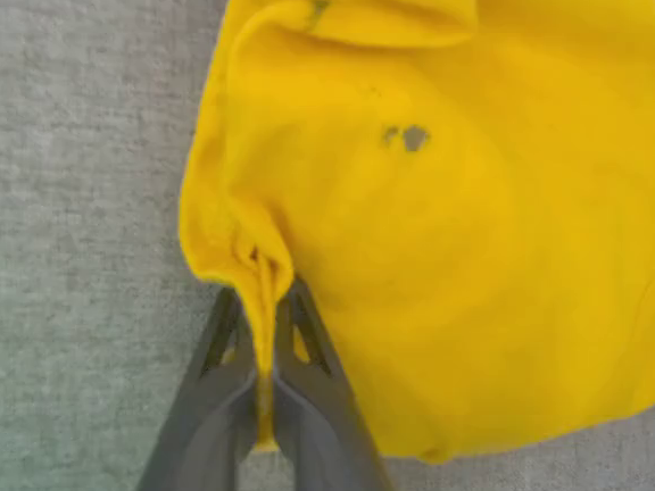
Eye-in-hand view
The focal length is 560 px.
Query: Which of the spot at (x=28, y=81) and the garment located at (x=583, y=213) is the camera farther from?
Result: the garment located at (x=583, y=213)
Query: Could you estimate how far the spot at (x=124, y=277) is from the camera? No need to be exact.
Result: 89 mm
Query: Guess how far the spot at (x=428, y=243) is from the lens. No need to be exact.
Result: 94 mm
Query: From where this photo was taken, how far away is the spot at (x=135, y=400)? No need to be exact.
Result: 91 mm
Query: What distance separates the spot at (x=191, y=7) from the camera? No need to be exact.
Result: 93 mm
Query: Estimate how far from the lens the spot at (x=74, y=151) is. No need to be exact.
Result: 85 mm
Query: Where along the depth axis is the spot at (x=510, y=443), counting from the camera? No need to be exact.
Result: 115 mm
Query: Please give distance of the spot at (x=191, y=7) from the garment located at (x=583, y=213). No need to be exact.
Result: 86 mm
